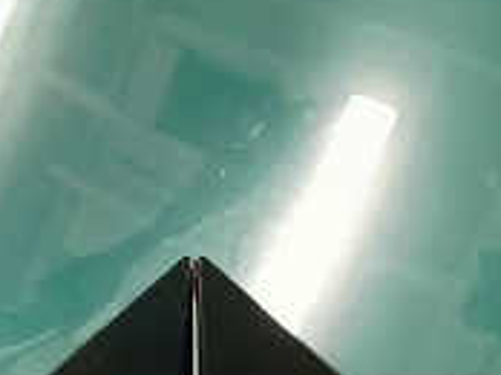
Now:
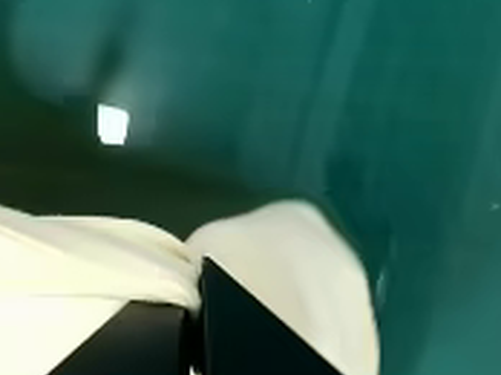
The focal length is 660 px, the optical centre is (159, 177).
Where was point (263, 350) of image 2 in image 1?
on the gripper
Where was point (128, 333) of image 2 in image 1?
on the gripper
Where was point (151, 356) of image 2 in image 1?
on the gripper
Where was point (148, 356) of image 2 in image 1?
on the gripper
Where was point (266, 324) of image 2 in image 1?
on the gripper
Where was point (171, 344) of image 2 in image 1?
on the gripper
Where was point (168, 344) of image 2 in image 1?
on the gripper
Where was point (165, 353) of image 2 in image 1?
on the gripper
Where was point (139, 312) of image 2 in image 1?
on the gripper
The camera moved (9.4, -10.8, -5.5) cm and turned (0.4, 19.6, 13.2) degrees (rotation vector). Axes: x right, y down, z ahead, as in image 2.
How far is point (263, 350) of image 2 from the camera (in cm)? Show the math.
In image 1: it moves with the camera, so can't triangulate
Depth by eye: about 11.3 cm
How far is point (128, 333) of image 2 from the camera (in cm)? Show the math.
In image 1: it moves with the camera, so can't triangulate
Depth by eye: about 12.1 cm
